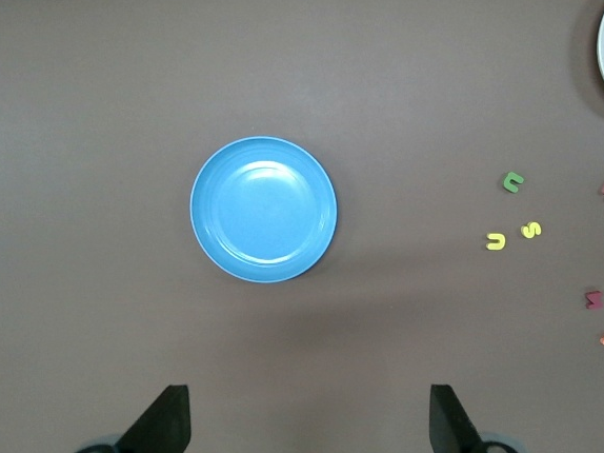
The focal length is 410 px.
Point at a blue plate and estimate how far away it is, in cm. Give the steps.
Position in the image: (265, 208)
Endpoints: (189, 210), (337, 210)
Span in the image = 337 - 189 = 148 px
Real span ≈ 19.9 cm
Depth = focal length * real span / span in the image = 410 * 19.9 / 148 = 55.1 cm
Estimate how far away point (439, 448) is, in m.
0.136
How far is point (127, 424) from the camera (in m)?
0.628
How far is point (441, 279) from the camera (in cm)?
58.9
